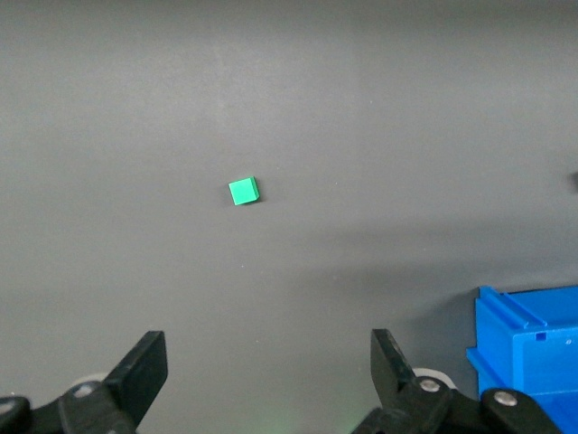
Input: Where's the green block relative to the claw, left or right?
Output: Left.
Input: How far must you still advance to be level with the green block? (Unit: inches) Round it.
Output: 16 inches.
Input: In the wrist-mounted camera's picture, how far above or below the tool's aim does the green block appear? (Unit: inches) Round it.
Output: Up: 3 inches.
